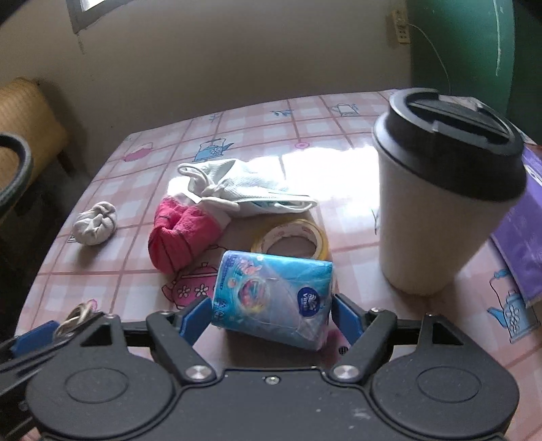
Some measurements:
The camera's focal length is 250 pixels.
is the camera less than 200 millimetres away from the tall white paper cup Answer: Yep
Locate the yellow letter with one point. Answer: This image doesn't seem to have a yellow letter in it.
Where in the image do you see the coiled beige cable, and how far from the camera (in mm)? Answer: There isn't a coiled beige cable in this view.
